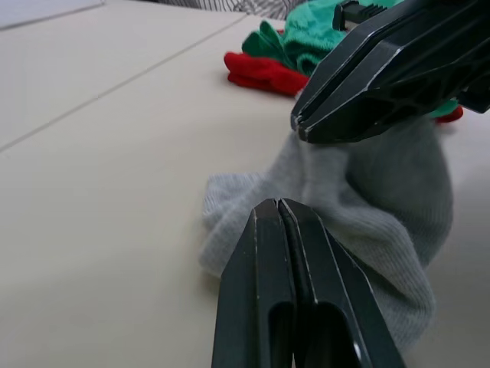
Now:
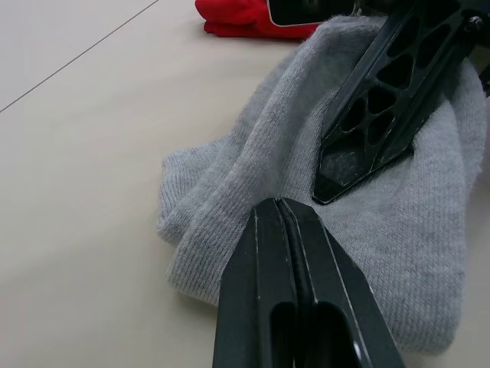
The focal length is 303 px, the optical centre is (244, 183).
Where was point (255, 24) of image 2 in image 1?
[271, 81]
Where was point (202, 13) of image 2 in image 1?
[228, 65]
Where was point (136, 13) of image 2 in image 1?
[169, 56]
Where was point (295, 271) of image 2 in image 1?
on the gripper
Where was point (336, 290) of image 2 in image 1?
on the gripper
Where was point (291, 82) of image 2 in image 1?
moved
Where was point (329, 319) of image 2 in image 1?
on the gripper
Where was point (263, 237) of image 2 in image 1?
on the gripper
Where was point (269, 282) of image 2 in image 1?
on the gripper
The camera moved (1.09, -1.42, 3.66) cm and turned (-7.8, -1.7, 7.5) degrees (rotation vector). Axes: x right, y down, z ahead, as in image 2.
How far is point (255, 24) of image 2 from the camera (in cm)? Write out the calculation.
Same point in image 1: (271, 81)
Lens distortion: small
With the camera's turn undone = (271, 81) rotated by (7.8, 1.7, -7.5) degrees = (265, 29)
Parallax in x = 265 - 255 = 10 px
Pixels from centre = 265 - 244 = 21 px
Depth = (focal length * move right - pixels from centre * move ahead) / parallax = (303 * 1.09 - 21 * 3.66) / 10 = (330.27 - 76.86) / 10 = 253.41 / 10 = 25.3 cm
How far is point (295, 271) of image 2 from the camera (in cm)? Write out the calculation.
Same point in image 1: it moves with the camera, so can't triangulate
Depth ≈ 6.5 cm
